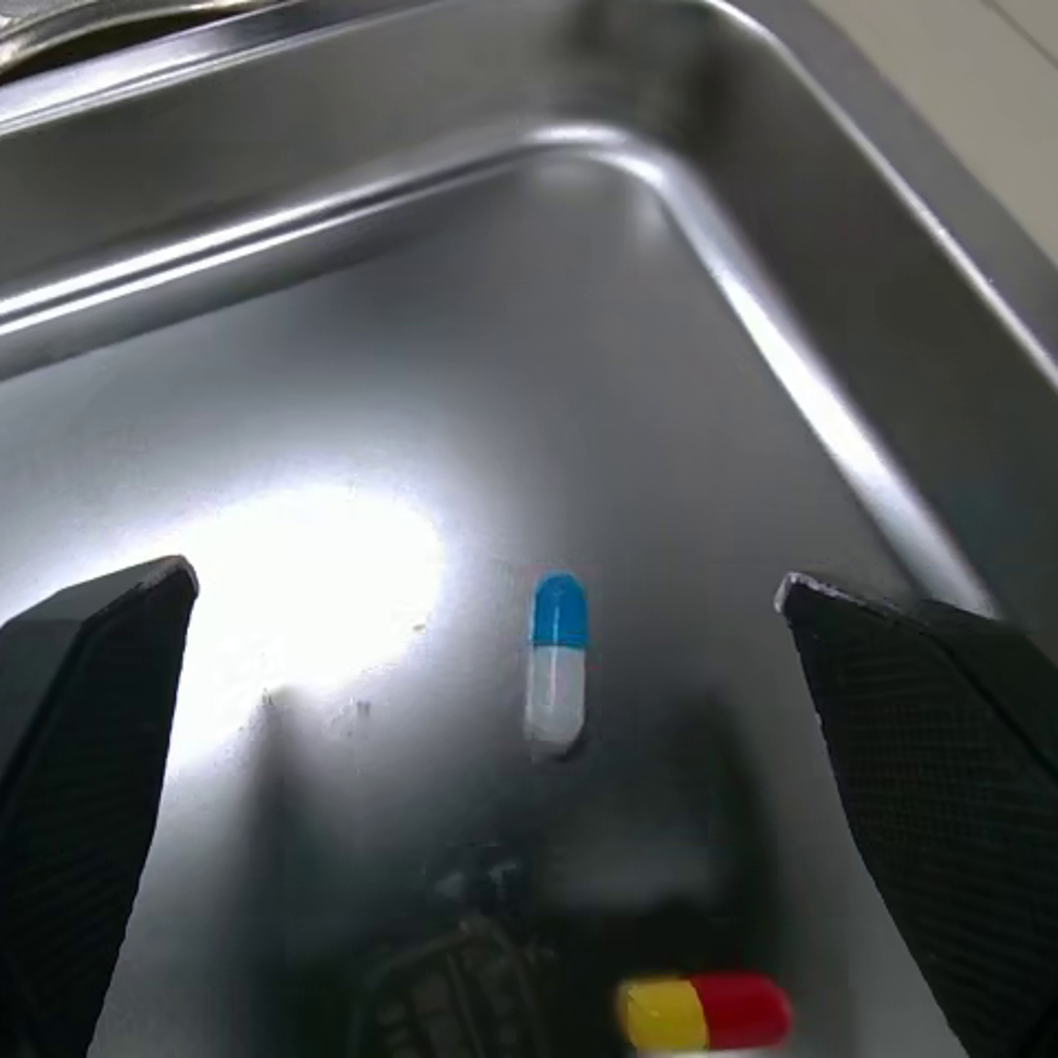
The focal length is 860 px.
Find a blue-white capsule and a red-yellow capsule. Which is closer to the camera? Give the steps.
Blue-white capsule: pixel (556, 660), depth ≈ 11.9 cm
Red-yellow capsule: pixel (704, 1010), depth ≈ 9.9 cm
Depths: 9.9 < 11.9
Closer to the camera: red-yellow capsule
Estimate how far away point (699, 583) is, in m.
0.13
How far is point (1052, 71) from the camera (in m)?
0.18
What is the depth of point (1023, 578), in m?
0.12
